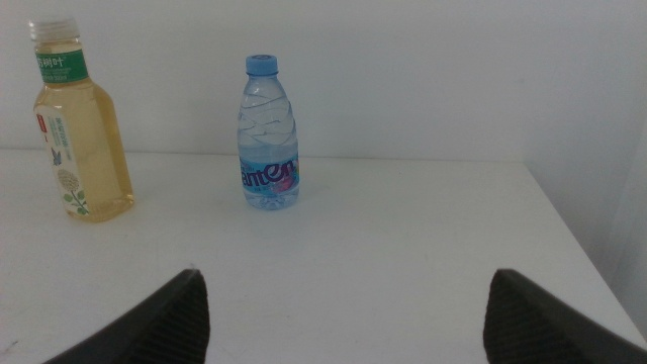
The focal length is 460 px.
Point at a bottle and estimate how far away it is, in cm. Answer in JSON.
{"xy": [268, 146], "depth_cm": 48.4}
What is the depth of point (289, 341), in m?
0.341
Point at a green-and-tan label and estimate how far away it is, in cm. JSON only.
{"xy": [62, 66], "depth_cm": 42.5}
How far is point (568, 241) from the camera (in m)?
0.462
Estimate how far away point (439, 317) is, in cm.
36.3
